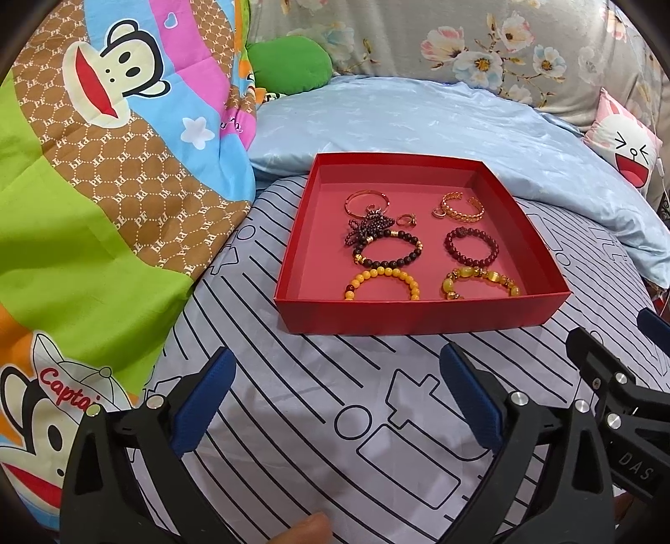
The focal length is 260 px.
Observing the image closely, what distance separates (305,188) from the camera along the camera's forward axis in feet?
0.858

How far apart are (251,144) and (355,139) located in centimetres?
18.3

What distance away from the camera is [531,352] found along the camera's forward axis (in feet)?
0.553

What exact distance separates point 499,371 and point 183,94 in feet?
1.756

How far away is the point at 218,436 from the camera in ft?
0.482

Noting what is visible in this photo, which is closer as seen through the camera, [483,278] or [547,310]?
[547,310]

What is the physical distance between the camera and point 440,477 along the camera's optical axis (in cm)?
12.1

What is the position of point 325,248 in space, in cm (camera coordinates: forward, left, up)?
(26.7, 1.0, 2.4)

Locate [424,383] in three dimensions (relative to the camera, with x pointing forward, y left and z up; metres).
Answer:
(0.169, -0.066, -0.082)

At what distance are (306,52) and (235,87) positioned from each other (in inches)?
17.32

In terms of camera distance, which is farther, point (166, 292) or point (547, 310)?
point (166, 292)

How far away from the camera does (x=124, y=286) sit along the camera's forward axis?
193 millimetres

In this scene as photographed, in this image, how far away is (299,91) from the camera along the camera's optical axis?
2.395 feet

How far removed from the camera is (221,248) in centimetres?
28.6

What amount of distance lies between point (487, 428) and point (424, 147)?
0.394 m

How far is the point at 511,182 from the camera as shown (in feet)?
1.016

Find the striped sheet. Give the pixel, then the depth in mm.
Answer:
(293, 419), 159 mm

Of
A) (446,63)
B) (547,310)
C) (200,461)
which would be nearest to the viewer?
(200,461)
